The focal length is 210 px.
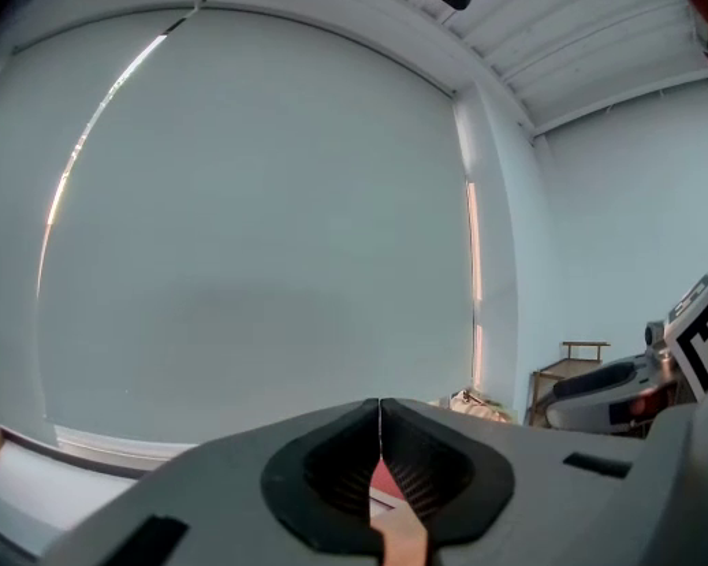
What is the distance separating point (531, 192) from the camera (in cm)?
107.9

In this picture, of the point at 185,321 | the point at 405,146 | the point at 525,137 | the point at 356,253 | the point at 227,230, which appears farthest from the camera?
the point at 525,137

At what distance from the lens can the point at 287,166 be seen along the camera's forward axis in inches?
24.37

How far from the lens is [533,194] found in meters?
1.10

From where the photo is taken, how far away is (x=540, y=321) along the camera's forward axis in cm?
91.9

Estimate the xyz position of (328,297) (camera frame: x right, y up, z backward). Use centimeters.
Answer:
(-7.8, -4.4, -63.3)

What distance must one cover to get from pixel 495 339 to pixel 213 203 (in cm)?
124.8

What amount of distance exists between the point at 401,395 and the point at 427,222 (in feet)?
2.40

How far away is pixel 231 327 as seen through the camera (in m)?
0.51

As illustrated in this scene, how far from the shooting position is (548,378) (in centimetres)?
75.9

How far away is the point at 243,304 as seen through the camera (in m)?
0.53

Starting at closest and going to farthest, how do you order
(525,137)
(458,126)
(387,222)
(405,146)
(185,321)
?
(185,321)
(387,222)
(405,146)
(458,126)
(525,137)

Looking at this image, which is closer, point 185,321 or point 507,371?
point 185,321

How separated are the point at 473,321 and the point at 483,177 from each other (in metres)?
0.82

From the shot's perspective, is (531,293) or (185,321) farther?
(531,293)

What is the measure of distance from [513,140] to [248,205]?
68.77 inches

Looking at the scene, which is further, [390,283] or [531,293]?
[531,293]

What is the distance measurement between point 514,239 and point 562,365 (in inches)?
39.58

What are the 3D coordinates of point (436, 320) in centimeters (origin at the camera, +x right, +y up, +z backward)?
(35.1, -15.8, -82.2)

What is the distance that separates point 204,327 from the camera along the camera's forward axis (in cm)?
47.8

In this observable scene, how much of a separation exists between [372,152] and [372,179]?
0.14m

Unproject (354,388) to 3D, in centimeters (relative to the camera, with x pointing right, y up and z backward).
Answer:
(-0.2, -34.9, -62.9)

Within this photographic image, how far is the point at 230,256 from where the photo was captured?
528 mm
